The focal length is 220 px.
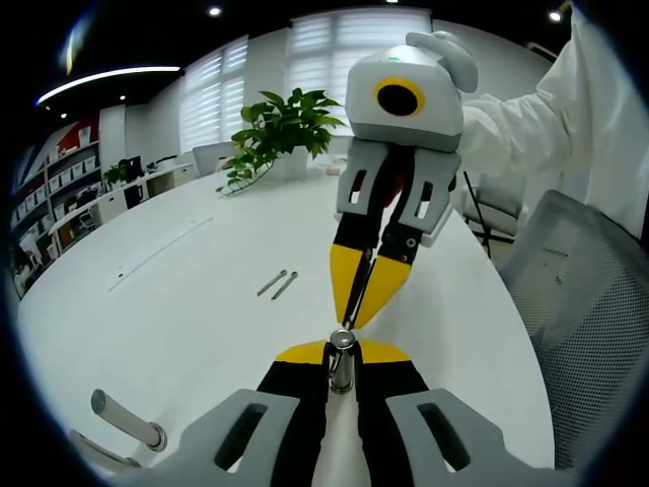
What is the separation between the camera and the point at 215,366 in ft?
0.459

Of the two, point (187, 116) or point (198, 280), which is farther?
point (187, 116)

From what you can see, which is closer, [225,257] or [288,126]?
[225,257]

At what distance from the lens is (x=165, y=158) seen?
2.407 metres

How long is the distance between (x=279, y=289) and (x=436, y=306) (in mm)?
177

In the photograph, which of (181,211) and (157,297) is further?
(181,211)

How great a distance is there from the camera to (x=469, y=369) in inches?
5.54

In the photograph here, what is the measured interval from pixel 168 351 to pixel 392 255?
21.6cm

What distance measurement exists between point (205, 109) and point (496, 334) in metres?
3.910

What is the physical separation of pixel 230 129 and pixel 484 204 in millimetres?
3281

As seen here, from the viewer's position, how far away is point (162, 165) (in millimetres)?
2304

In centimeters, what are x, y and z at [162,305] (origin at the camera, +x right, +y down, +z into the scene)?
(-21.2, 7.0, 18.8)

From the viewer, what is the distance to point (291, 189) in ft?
2.078

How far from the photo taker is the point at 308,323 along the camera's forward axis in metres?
0.194

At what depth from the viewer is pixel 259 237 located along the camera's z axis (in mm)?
346

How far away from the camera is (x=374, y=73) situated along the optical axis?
84 millimetres

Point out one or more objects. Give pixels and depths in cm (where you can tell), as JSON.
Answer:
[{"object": "mesh chair", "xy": [578, 305]}, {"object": "pin", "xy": [342, 366], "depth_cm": 11.8}]

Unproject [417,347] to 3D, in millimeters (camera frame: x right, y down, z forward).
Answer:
(70, 89, 169)
